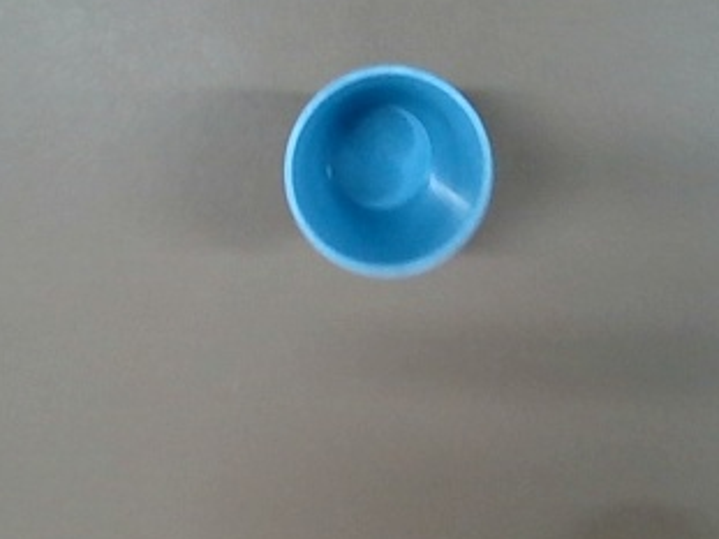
Question: Tell me if the spot at (461, 174) is beyond 60 cm from the camera.
Answer: no

Question: depth from camera for the spot at (15, 75)
Round it.
Answer: The depth is 46 cm.

Question: From the camera, how far is the spot at (560, 419)? Round it.
Answer: 50 cm or so.

Question: dist the spot at (653, 537) to the spot at (560, 419)? Round it.
Answer: Roughly 9 cm in a straight line.

Question: What's the z-distance of the spot at (350, 327) from the camera? Round it.
Answer: Roughly 49 cm from the viewpoint.

Question: Are the camera and the spot at (357, 477) separated by more than 100 cm?
Answer: no

Question: Give me the depth of the spot at (604, 91). Round it.
Answer: Roughly 47 cm from the viewpoint.

